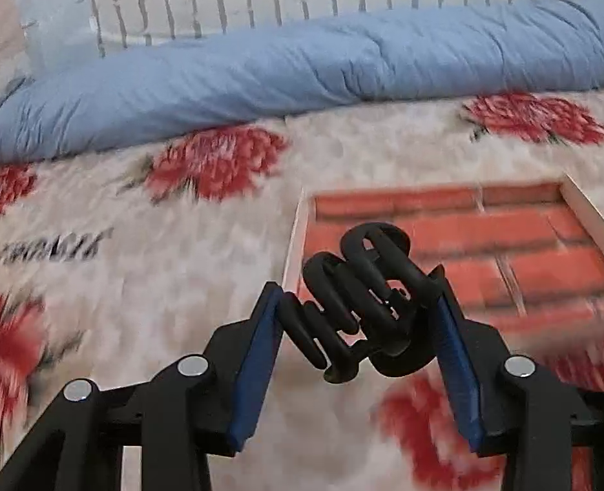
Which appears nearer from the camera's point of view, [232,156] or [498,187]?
[498,187]

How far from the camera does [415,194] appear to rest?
45.6cm

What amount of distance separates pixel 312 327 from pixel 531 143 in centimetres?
56.3

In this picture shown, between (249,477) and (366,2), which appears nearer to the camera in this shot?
(249,477)

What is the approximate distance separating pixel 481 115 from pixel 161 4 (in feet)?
3.076

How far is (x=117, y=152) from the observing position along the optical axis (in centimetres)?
75.4

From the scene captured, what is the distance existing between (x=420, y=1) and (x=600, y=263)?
98.0cm

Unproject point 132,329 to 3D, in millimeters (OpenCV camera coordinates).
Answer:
(-170, 87, 370)

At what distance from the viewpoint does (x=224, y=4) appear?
3.203 ft

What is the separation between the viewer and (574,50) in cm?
63.8

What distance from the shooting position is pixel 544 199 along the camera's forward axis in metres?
0.425

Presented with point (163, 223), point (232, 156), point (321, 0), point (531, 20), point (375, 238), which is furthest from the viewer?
point (321, 0)

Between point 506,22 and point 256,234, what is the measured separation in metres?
0.739

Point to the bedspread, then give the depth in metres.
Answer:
(95, 298), 0.412 metres

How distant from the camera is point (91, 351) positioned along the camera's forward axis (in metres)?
0.351

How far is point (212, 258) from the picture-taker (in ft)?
1.442

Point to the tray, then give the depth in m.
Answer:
[484,234], 0.401 m

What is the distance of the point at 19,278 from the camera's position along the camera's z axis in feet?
1.501

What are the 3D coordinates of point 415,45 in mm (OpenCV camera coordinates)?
(221, -396, 701)
